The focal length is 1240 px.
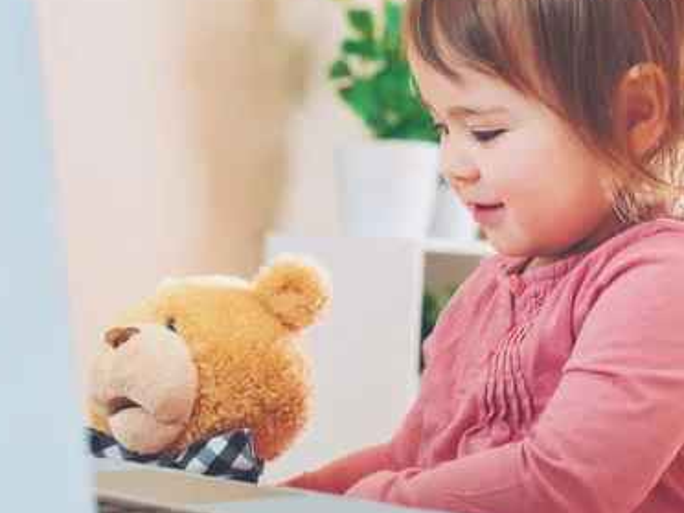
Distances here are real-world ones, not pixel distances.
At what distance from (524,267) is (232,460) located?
0.28 metres

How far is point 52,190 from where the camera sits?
37cm

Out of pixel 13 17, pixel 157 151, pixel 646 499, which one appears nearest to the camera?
pixel 13 17

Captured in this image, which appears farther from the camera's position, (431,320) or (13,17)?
(431,320)

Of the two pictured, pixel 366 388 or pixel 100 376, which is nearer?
pixel 100 376

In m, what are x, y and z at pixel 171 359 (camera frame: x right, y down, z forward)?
(-0.13, 0.08, 0.96)

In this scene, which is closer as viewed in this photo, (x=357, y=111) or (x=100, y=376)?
(x=100, y=376)

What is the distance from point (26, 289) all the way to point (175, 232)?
1677 millimetres

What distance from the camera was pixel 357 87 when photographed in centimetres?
219

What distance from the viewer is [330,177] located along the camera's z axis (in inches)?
96.6

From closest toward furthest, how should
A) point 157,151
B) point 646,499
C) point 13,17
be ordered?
1. point 13,17
2. point 646,499
3. point 157,151

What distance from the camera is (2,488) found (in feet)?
1.32

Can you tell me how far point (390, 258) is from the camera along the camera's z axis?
2.07 meters

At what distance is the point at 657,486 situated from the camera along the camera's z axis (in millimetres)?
854

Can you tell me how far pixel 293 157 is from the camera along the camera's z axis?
7.73 ft

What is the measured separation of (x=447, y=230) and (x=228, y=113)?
0.47 metres

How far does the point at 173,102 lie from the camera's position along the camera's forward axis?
2.04 metres

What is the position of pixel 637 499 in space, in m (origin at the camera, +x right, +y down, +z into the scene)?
(0.18, 0.15, 0.78)

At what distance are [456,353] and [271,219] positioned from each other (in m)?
1.31

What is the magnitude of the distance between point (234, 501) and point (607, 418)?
9.6 inches

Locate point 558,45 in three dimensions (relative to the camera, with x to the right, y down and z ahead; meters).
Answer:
(0.16, -0.15, 0.90)

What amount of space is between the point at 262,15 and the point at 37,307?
1922 millimetres

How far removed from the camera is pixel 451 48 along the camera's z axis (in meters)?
0.94
